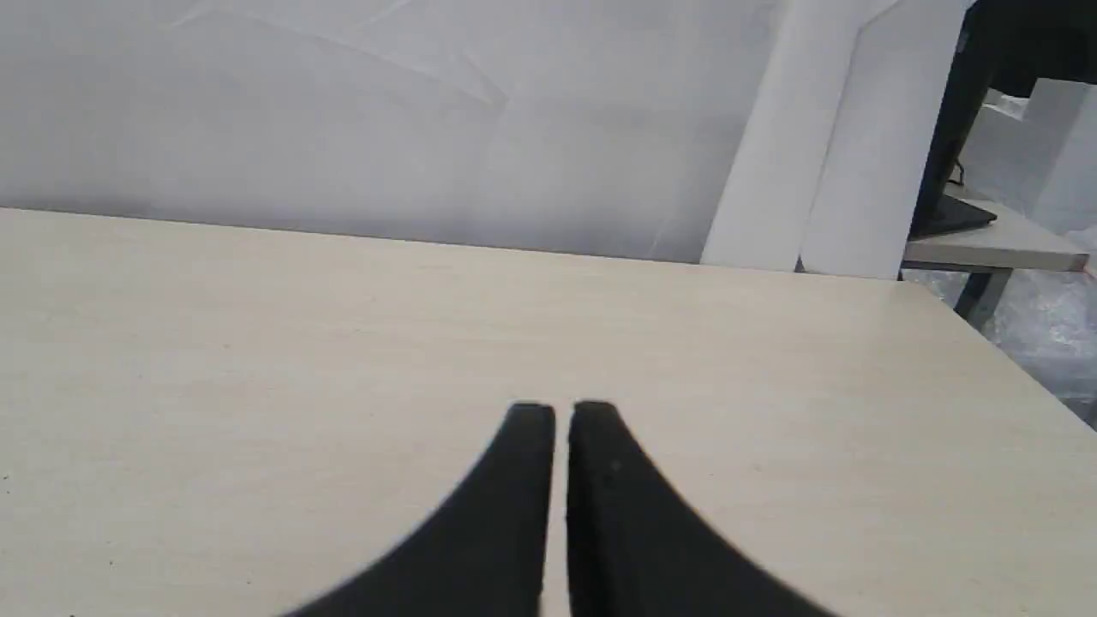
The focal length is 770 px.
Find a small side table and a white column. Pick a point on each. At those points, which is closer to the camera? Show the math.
Small side table: at (994, 240), depth ~ 99.4 cm
White column: at (823, 138), depth ~ 72.8 cm
Depths: 72.8 < 99.4
Closer to the camera: white column
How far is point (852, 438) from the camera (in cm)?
52.2
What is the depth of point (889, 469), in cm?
49.4
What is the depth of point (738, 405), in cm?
53.6
